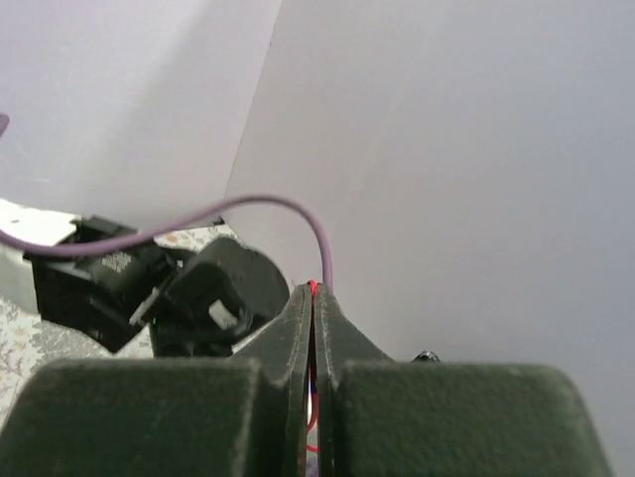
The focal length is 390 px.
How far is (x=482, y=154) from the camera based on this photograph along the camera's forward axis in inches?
26.11

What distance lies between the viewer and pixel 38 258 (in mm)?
256

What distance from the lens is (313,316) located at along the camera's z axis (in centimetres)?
11.0

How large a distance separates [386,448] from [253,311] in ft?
0.757

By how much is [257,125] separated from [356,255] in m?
0.446

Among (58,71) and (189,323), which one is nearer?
(189,323)

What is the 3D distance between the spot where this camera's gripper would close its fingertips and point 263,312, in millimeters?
118

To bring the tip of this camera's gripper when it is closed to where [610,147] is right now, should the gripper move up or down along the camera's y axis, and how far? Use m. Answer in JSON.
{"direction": "up", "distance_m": 0.154}

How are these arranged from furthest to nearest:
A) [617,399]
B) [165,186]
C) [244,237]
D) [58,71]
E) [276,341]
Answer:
[244,237] → [165,186] → [58,71] → [617,399] → [276,341]

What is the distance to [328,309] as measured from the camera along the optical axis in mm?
114

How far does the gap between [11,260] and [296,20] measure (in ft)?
2.770

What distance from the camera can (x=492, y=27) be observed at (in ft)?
2.061

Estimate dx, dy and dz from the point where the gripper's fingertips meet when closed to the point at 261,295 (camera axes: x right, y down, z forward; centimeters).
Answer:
(-3.7, 1.7, 11.6)

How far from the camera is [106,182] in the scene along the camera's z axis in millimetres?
893

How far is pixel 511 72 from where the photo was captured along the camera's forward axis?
0.618 meters

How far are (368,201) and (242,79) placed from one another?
446 mm

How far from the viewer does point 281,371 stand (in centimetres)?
7.1

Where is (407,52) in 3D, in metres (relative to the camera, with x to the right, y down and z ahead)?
(0.169, -0.359, 0.730)

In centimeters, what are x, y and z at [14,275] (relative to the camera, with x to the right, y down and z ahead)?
(-20.8, 2.2, 26.4)

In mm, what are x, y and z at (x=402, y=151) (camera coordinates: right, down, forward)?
(166, -179, 764)

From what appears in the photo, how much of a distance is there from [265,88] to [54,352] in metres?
0.739

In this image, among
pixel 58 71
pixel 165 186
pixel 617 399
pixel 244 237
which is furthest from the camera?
pixel 244 237

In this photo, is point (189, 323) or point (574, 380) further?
point (574, 380)

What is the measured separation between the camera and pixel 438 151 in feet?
2.345

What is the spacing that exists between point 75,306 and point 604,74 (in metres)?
0.692

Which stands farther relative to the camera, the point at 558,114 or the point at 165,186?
the point at 165,186

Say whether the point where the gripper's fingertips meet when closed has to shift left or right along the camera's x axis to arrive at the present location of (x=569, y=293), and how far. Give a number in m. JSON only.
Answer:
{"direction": "right", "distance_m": 0.393}
